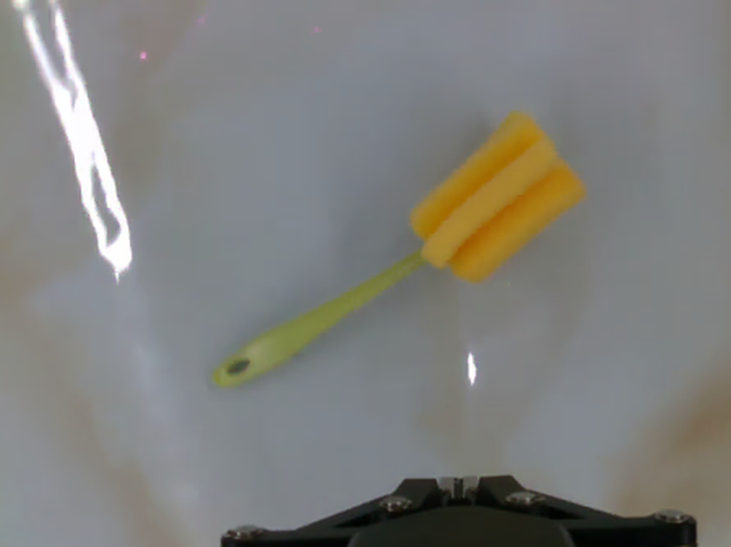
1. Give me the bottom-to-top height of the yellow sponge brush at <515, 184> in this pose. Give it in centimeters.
5.4
